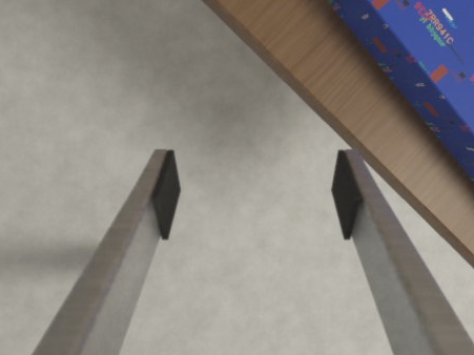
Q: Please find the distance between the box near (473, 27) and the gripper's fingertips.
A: 16.4 cm
